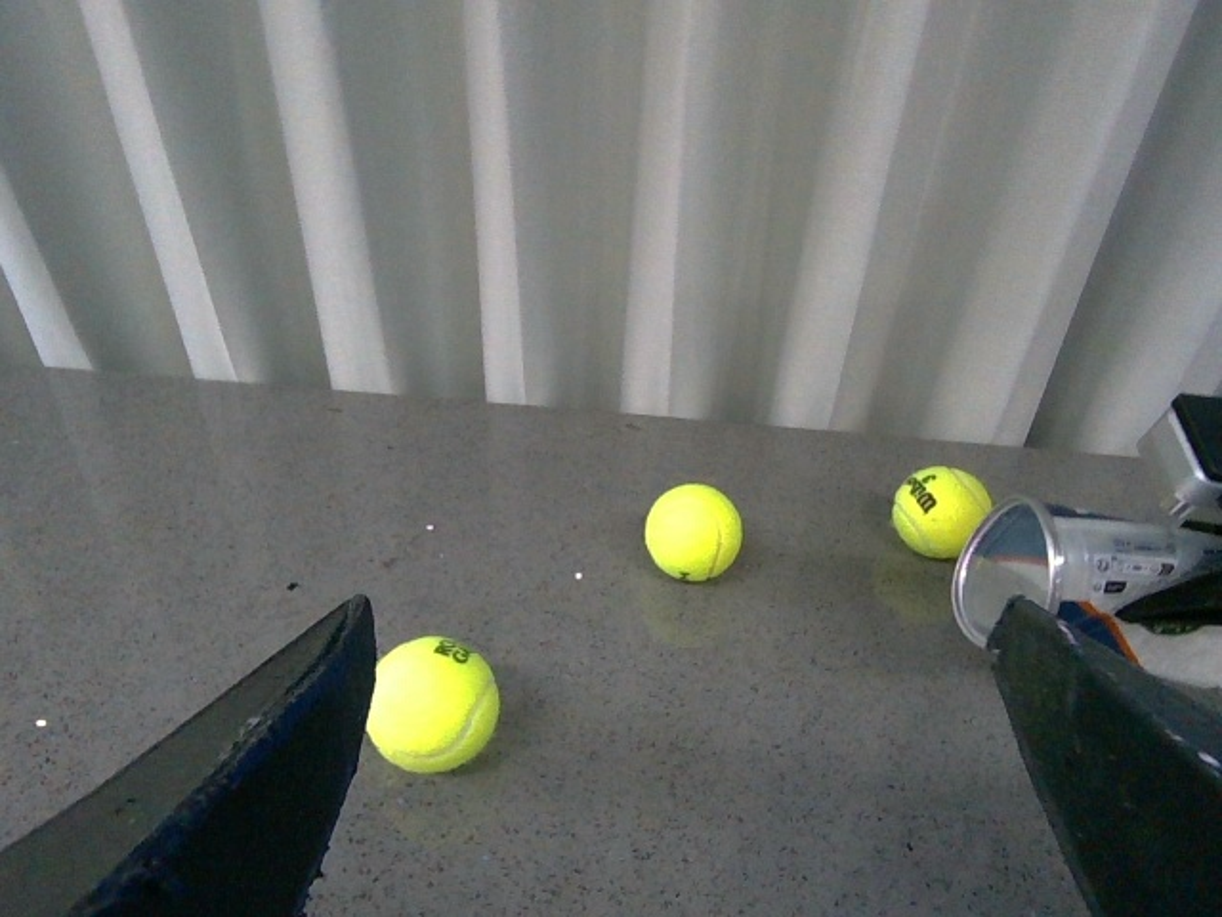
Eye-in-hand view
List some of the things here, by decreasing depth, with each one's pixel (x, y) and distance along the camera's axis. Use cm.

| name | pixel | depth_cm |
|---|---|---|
| yellow tennis ball | [936, 511] | 53.7 |
| yellow tennis ball | [694, 532] | 49.8 |
| yellow tennis ball | [434, 705] | 36.1 |

